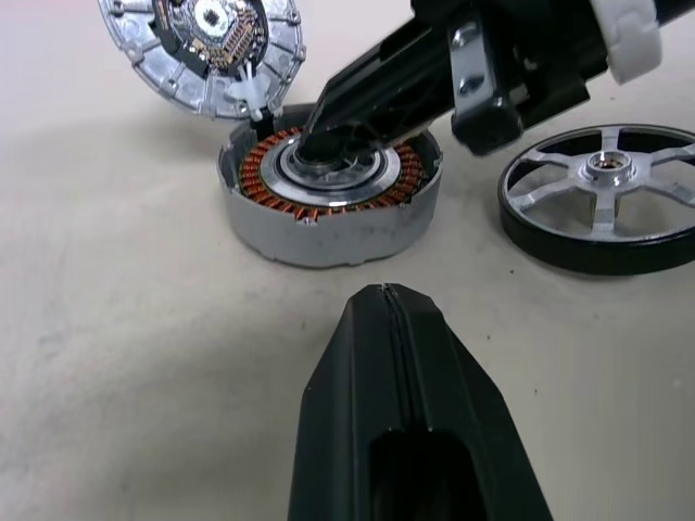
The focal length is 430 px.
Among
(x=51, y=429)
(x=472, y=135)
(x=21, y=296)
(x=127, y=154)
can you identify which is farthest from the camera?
(x=127, y=154)

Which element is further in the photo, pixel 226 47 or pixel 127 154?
pixel 127 154

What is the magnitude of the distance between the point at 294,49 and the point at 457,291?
0.475ft

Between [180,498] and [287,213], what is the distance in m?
0.089

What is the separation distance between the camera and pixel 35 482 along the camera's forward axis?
110mm

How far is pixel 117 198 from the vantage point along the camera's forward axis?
20.2 centimetres

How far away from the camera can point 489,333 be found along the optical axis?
5.60 inches

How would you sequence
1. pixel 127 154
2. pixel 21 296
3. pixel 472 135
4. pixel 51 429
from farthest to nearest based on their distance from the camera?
pixel 127 154 > pixel 21 296 > pixel 51 429 > pixel 472 135

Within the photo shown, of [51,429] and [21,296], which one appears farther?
[21,296]

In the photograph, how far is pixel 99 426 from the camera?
0.397 feet

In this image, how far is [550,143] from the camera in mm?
192

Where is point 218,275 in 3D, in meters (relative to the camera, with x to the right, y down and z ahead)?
(-0.049, 0.005, 0.164)

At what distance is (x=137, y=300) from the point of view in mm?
155

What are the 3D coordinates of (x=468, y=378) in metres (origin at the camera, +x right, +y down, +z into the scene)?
(0.019, 0.019, 0.068)

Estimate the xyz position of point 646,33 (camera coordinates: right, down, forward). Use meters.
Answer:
(0.070, -0.053, 0.099)

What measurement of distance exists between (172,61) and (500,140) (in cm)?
14.5

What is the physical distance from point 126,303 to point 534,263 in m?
0.154

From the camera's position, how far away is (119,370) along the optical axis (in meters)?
0.134

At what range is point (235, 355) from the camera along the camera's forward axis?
13.8cm

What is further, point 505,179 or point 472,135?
point 505,179

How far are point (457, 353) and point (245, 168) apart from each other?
0.137m

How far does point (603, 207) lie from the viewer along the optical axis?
15.2cm

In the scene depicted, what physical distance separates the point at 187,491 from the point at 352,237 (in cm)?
9.1
